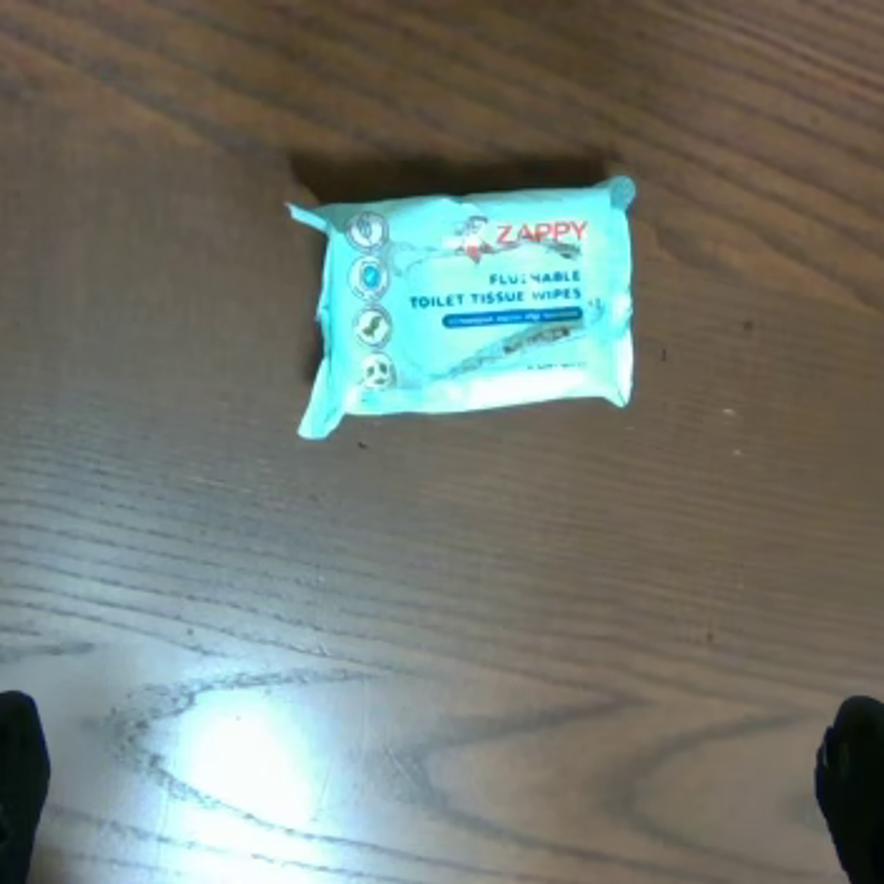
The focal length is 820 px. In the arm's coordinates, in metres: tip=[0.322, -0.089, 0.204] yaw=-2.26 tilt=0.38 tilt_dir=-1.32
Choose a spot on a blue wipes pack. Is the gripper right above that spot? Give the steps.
Blue wipes pack: pixel (475, 312)
Spot straight below the gripper: (290, 460)
Offset right in the image ≈ 0.061 m
Offset up in the image ≈ 0.054 m
Image right, in the arm's axes = (cos(yaw), sin(yaw)) = (cos(-2.26), sin(-2.26)) = (-0.636, -0.772)
Image up, in the arm's axes = (-sin(yaw), cos(yaw)) = (0.772, -0.636)
Move = offset right × image right + offset up × image up = 0.061 × (-0.636, -0.772) + 0.054 × (0.772, -0.636) = (0.003, -0.081) m
Goal = tip + move = (0.322, -0.089) + (0.003, -0.081) = (0.325, -0.170) m
Distance to move = √(0.003² + (-0.081)²) = 0.081 m
Lined up (within 0.02 m)? 0.081 ≥ 0.02, so no
